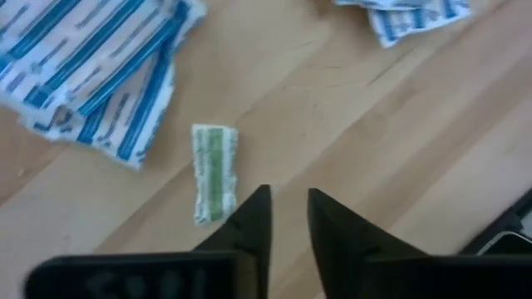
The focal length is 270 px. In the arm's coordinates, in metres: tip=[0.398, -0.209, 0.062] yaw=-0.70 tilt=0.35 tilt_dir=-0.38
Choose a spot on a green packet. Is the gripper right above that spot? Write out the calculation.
Green packet: pixel (213, 171)
Spot straight below the gripper: (262, 169)
Offset right in the image ≈ -0.027 m
Offset up in the image ≈ 0.001 m
Image right, in the arm's axes = (cos(yaw), sin(yaw)) = (cos(-0.70), sin(-0.70)) = (0.765, -0.644)
Image up, in the arm's axes = (-sin(yaw), cos(yaw)) = (0.644, 0.765)
Move = offset right * image right + offset up * image up = -0.027 * (0.765, -0.644) + 0.001 * (0.644, 0.765) = (-0.020, 0.018) m
Goal = tip + move = (0.398, -0.209) + (-0.020, 0.018) = (0.378, -0.191) m
Length of the move = sqrt((-0.020)^2 + 0.018^2) = 0.027 m
Lined up (within 0.02 m)? 0.027 >= 0.02, so no
